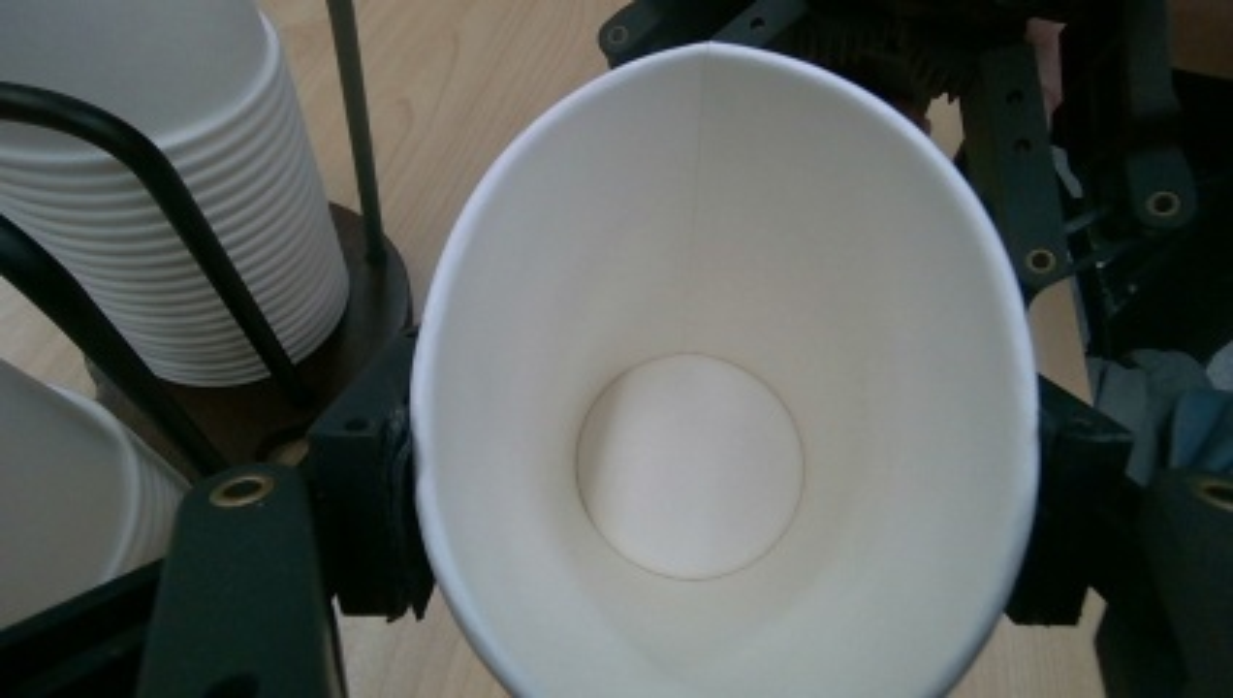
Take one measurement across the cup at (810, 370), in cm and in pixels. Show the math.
Physical size ~ 6.8 cm
Endpoints: (414, 370), (1030, 370)
Apparent size = 1030 - 414 = 616 px
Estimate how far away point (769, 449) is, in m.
0.13
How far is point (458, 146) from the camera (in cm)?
30.3
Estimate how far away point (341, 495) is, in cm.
6.8
